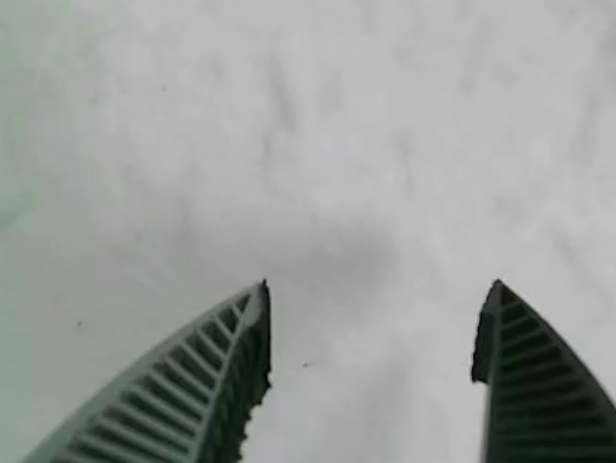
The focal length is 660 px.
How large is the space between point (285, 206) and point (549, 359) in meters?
0.070

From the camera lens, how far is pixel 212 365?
106 mm

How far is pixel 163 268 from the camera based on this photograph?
15.8cm

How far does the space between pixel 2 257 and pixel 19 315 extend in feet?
0.048

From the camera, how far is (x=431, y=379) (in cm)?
15.0

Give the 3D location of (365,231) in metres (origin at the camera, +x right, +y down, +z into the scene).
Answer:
(0.013, 0.000, 0.151)

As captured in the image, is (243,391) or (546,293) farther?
(546,293)

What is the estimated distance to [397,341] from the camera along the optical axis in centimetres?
15.1

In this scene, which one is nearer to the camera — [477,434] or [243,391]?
[243,391]

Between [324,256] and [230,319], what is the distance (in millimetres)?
41

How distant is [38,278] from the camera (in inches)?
6.42

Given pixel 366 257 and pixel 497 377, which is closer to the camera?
pixel 497 377

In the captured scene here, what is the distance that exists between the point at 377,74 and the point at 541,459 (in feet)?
0.296

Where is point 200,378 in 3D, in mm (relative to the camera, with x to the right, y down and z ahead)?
(-16, 22, 102)

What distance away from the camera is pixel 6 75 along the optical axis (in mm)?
162

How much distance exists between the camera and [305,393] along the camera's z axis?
0.509ft

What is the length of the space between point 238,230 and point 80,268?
0.040m

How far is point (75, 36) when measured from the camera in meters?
0.159

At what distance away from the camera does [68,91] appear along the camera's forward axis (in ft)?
0.524

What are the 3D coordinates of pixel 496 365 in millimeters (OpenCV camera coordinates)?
(29, 21, 104)

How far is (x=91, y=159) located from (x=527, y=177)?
0.101m
